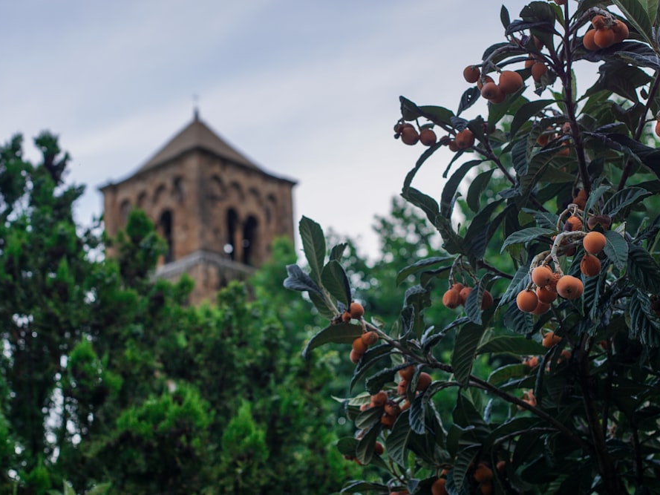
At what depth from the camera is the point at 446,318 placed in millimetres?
18590

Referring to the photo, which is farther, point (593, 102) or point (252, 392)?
point (252, 392)

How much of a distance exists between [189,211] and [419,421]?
29.6 m

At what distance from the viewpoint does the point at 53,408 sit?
838 cm

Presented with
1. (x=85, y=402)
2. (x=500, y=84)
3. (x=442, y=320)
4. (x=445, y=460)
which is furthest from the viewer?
(x=442, y=320)

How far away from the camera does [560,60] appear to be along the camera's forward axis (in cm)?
267

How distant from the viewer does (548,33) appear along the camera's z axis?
2630 millimetres

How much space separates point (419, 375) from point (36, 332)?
6.68 metres

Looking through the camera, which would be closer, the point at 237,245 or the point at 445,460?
the point at 445,460

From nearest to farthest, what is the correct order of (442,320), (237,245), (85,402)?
1. (85,402)
2. (442,320)
3. (237,245)

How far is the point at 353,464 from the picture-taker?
8.40 metres

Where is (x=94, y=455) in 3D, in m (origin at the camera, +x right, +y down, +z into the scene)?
(-2.17, 1.92, 7.71)

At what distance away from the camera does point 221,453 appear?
26.0 ft

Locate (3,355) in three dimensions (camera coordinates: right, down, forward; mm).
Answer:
(-3144, 1043, 8051)

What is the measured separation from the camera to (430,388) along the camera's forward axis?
9.56 ft

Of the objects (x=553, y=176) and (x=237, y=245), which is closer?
(x=553, y=176)

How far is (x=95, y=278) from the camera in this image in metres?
9.00

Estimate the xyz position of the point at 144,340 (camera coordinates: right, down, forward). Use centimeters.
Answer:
(-211, 106, 953)

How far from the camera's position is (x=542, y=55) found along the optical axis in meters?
2.68

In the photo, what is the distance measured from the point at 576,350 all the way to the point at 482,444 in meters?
0.48

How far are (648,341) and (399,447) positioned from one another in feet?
3.24

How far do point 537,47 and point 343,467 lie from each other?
6.36 meters

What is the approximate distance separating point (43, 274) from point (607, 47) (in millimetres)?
7631
